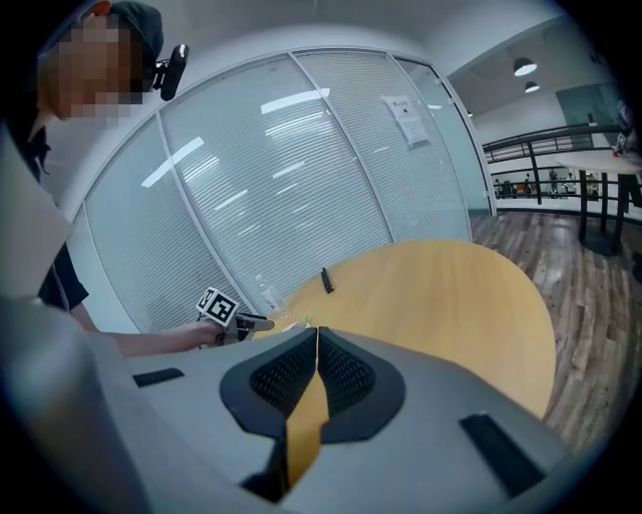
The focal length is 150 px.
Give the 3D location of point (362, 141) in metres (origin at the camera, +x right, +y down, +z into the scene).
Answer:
(0.297, -0.809, 0.901)

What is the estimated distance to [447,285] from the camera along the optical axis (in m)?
0.350

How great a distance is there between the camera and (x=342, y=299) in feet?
1.899

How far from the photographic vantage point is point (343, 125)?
2.795ft

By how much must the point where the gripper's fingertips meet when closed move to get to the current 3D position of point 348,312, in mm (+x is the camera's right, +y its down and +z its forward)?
(102, 142, 386)

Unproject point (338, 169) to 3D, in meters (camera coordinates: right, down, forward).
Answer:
(0.118, -0.566, 0.910)

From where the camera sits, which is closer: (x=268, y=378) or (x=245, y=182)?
(x=268, y=378)

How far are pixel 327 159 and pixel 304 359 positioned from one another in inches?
41.64

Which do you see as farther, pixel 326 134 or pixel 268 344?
pixel 326 134

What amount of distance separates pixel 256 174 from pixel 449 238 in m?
1.753

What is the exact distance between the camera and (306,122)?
31.99 inches

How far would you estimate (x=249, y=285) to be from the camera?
2.977ft

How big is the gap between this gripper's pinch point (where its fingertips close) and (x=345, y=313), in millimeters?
425

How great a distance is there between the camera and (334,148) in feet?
2.888

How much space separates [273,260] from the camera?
36.06 inches

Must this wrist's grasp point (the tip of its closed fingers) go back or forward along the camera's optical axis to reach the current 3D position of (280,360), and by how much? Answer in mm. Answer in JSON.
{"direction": "back", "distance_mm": 37}

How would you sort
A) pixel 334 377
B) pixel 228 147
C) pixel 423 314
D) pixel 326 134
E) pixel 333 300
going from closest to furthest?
1. pixel 334 377
2. pixel 423 314
3. pixel 333 300
4. pixel 228 147
5. pixel 326 134

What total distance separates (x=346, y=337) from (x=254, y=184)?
0.968m

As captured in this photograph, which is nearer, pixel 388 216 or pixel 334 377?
pixel 334 377

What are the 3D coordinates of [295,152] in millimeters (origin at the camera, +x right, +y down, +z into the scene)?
(-157, -649, 836)

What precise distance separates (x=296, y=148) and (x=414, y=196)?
961 millimetres

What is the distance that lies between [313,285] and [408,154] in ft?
4.134

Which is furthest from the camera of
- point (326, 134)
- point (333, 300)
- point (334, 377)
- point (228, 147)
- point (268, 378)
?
point (326, 134)

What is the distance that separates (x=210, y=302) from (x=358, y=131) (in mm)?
1269

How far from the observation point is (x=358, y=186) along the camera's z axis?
0.957 metres

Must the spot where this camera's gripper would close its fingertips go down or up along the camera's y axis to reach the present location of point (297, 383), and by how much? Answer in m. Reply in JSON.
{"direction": "down", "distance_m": 0.032}

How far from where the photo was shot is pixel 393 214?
103.7cm
